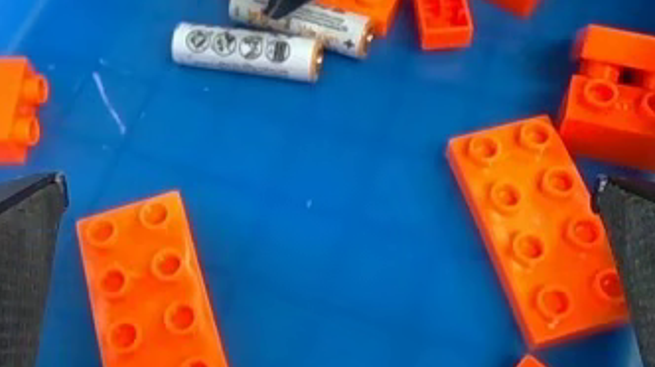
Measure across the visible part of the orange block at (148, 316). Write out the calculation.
Real span ≈ 2.8 cm
Edges: (98, 331), (208, 300)
Span in pixels = √((208 − 98)² + (331 − 300)²) = 114 px
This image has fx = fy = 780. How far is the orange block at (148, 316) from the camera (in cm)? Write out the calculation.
Distance from the camera = focal length × real span ÷ span in pixels = 780 × 2.8 ÷ 114 = 19.2 cm
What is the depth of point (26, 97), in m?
0.235
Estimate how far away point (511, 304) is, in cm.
19.3
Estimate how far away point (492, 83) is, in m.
0.233
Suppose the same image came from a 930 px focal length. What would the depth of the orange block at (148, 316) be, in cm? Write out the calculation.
Distance from the camera = focal length × real span ÷ span in pixels = 930 × 2.8 ÷ 114 = 22.8 cm
